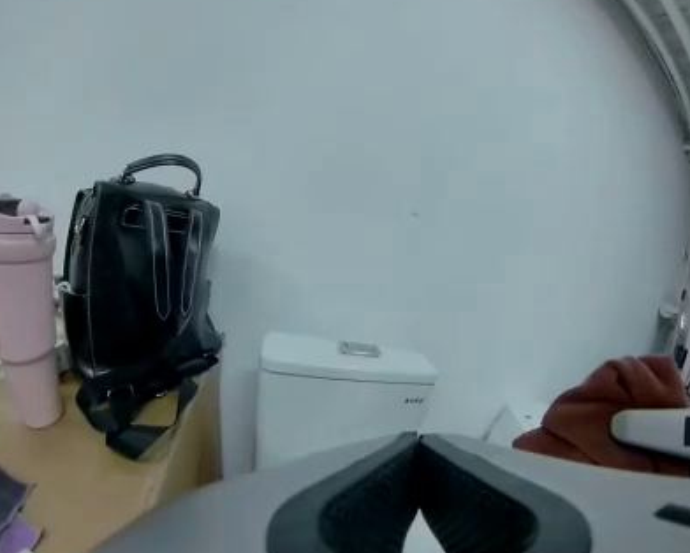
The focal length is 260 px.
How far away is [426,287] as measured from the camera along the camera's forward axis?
27.59 inches

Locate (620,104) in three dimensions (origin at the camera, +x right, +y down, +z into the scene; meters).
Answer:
(1.230, -0.910, 0.739)

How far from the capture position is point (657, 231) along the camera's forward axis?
36.60 inches

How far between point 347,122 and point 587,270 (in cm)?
107.2

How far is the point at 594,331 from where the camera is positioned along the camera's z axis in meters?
0.90

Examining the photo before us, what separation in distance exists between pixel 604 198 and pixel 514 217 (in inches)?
23.28

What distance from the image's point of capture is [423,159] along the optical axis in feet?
2.12

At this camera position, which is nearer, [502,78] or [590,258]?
[502,78]

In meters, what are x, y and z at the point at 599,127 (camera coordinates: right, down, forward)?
(1.012, -0.691, 0.734)

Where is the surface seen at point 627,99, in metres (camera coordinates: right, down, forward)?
(1.318, -0.986, 0.742)

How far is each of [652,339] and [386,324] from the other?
2228 mm

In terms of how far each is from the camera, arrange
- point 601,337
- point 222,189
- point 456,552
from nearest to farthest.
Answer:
point 456,552 → point 222,189 → point 601,337

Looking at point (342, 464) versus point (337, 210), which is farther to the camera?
point (337, 210)

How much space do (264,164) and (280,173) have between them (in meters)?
0.04

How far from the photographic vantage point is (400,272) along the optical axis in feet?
2.23

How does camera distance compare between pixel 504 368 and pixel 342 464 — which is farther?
pixel 504 368

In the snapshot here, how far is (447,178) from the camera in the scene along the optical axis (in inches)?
26.12

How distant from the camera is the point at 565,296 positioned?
81.3cm

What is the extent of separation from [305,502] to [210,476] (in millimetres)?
699

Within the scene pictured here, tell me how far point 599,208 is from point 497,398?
92.9 cm

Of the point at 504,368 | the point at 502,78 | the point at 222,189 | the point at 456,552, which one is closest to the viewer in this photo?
the point at 456,552

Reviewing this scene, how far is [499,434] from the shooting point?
0.76 m

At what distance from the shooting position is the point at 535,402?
0.82 m
